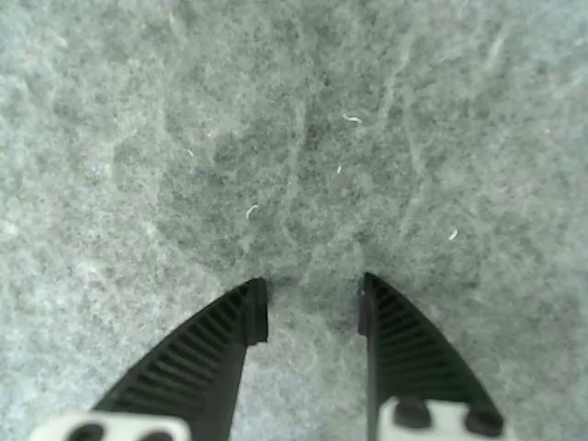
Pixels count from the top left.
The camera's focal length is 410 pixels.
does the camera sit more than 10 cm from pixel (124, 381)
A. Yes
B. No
B

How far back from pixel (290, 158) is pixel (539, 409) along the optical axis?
2.1 cm

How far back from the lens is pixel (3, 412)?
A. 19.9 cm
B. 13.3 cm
B

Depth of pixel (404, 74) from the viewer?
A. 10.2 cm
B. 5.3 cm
A

